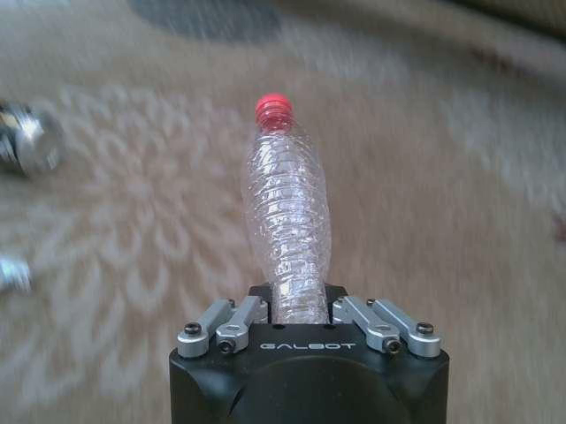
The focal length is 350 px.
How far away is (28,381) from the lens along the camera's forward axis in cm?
24.7

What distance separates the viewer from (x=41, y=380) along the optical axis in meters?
0.249

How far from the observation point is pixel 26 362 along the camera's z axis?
9.98 inches

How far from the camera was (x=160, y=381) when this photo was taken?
10.40 inches

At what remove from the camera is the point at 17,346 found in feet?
0.849

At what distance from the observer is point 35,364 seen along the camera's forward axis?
0.835 ft
